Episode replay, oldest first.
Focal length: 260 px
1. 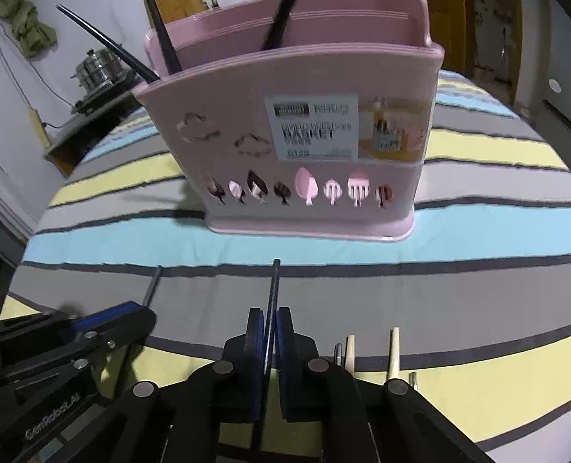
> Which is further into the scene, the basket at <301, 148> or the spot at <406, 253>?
the spot at <406, 253>
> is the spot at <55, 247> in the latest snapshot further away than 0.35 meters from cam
no
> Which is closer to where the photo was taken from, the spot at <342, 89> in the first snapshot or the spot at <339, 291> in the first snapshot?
the spot at <342, 89> in the first snapshot
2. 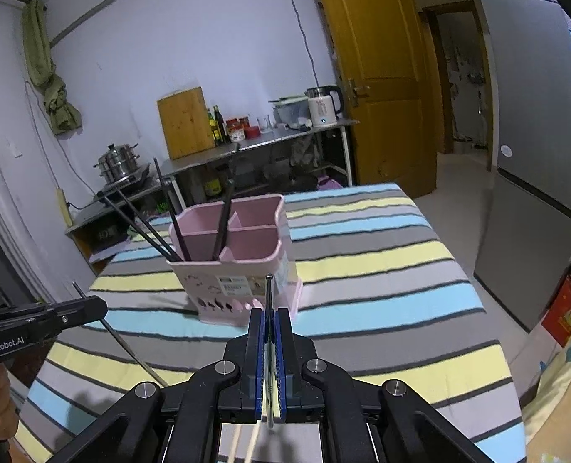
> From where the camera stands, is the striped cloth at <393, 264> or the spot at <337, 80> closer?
the striped cloth at <393, 264>
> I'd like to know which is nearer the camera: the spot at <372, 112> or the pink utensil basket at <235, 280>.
the pink utensil basket at <235, 280>
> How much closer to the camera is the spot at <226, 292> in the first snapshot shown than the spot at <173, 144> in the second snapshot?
1.369 meters
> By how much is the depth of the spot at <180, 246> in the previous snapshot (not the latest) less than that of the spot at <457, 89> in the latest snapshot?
2.318 meters
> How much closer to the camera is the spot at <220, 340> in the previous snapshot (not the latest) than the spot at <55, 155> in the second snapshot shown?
0.969 meters
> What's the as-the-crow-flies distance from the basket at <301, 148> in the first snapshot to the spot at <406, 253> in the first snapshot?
0.084 meters
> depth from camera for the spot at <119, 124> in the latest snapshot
1.355 meters
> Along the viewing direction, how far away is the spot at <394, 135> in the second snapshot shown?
1.610 meters
